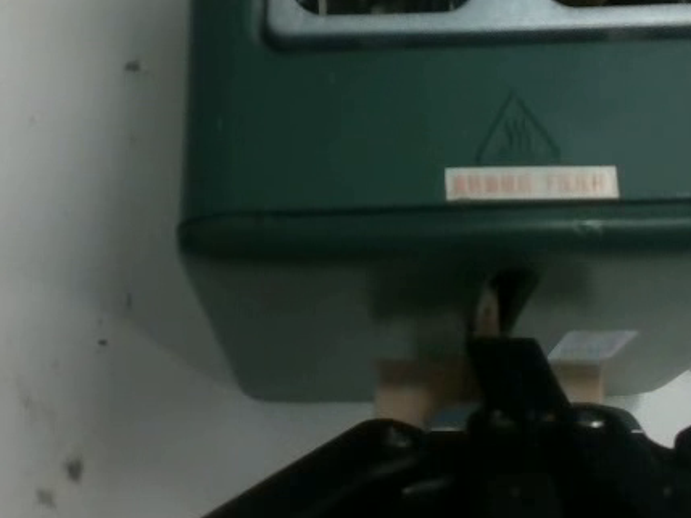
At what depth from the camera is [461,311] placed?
0.207m

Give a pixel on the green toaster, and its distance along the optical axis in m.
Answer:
[503, 135], 0.174 m

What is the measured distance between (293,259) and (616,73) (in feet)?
0.223

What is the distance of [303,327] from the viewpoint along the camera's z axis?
0.218m

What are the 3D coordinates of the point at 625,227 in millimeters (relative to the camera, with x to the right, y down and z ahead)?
(49, -6, 171)

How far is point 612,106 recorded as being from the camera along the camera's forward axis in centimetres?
17.6

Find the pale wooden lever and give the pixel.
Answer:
(426, 393)

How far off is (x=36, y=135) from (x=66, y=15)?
0.170 ft

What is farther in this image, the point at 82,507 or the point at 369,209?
the point at 82,507

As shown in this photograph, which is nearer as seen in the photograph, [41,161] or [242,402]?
[242,402]

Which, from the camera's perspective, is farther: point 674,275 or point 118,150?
point 118,150

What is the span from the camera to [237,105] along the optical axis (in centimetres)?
17.7

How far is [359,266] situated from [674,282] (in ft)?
0.208

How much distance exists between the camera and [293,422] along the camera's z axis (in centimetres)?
32.1

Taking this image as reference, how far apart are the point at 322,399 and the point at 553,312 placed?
117 millimetres

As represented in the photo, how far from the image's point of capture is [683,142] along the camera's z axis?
0.174m

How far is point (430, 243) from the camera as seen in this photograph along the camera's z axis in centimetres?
17.1

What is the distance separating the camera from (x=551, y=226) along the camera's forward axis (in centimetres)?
17.1

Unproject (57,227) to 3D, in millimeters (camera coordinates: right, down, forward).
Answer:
(-102, -11, 344)
